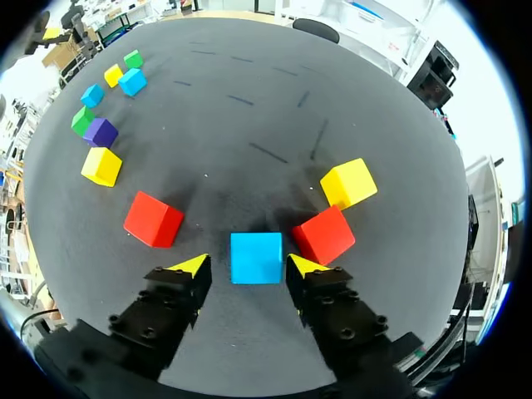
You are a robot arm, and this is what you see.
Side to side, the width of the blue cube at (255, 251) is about 3cm.
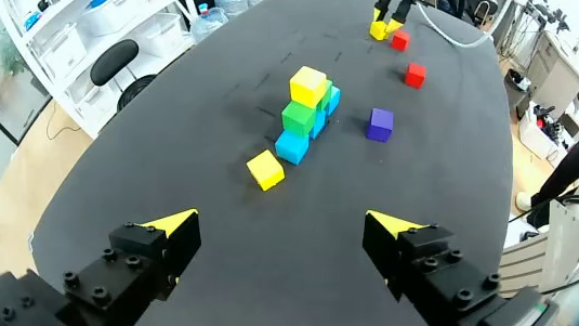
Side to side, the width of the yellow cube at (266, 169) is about 3cm.
